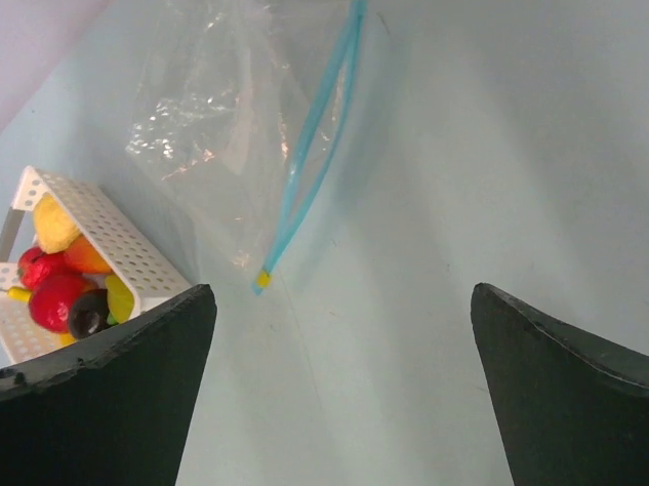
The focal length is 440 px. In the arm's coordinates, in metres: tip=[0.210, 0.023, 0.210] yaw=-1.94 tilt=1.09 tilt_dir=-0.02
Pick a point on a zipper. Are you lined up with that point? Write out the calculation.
Zipper: at (316, 138)
Going straight down, the gripper lands at: (495, 289)
Error right in the picture ≈ -0.153 m
Error up in the picture ≈ 0.136 m
Picture right, in the arm's axes = (cos(yaw), sin(yaw)) = (cos(-1.94), sin(-1.94)) = (-0.361, -0.933)
Picture up, in the arm's axes = (-sin(yaw), cos(yaw)) = (0.933, -0.361)
Move = error right × picture right + error up × picture up = -0.153 × (-0.361, -0.933) + 0.136 × (0.933, -0.361) = (0.182, 0.094) m
Goal = tip + move = (0.210, 0.023) + (0.182, 0.094) = (0.392, 0.117) m
Length of the move = √(0.182² + 0.094²) = 0.205 m
Lined up (within 0.02 m)? 0.205 ≥ 0.02, so no
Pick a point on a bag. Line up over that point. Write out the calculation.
Bag: at (213, 117)
Going straight down, the gripper lands at: (495, 289)
Error right in the picture ≈ -0.288 m
Error up in the picture ≈ 0.184 m
Picture right, in the arm's axes = (cos(yaw), sin(yaw)) = (cos(-1.94), sin(-1.94)) = (-0.361, -0.933)
Picture up, in the arm's axes = (-sin(yaw), cos(yaw)) = (0.933, -0.361)
Move = error right × picture right + error up × picture up = -0.288 × (-0.361, -0.933) + 0.184 × (0.933, -0.361) = (0.276, 0.202) m
Goal = tip + move = (0.210, 0.023) + (0.276, 0.202) = (0.486, 0.225) m
Length of the move = √(0.276² + 0.202²) = 0.342 m
Already lined up (within 0.02 m)? 0.342 ≥ 0.02, so no
